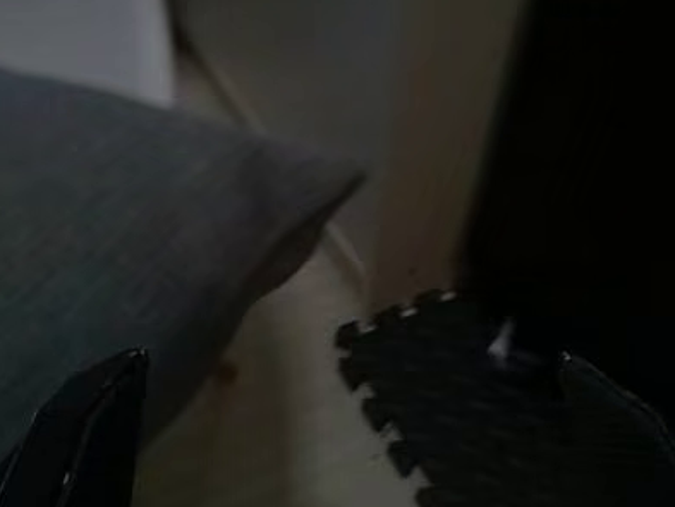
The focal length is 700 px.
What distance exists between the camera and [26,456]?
0.08 metres

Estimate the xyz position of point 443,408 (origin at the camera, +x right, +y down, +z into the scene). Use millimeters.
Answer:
(113, 165, 741)

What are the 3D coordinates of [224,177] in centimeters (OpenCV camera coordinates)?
(-3.4, -2.3, 20.9)

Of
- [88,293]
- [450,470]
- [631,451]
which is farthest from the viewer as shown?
[450,470]

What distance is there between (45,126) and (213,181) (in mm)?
50

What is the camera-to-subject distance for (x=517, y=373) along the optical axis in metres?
0.74

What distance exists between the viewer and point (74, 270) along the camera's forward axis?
17.0 centimetres

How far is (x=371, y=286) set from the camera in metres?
0.76

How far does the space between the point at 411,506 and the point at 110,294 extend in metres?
0.57

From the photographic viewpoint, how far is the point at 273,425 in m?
0.75

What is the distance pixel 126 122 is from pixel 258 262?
0.06 metres

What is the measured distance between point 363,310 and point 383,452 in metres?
0.17

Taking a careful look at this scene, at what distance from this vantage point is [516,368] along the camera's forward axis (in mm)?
734

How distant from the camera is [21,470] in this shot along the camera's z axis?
0.08 meters

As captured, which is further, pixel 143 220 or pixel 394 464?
pixel 394 464

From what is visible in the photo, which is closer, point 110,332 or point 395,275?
point 110,332

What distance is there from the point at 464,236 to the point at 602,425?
656 mm

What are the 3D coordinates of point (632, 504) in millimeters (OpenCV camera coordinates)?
(39, 33, 92)

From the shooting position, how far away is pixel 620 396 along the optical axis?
98 mm

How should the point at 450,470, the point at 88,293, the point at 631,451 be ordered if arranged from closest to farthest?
the point at 631,451
the point at 88,293
the point at 450,470

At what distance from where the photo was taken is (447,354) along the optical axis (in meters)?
0.79

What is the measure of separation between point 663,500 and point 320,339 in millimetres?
731

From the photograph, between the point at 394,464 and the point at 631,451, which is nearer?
the point at 631,451
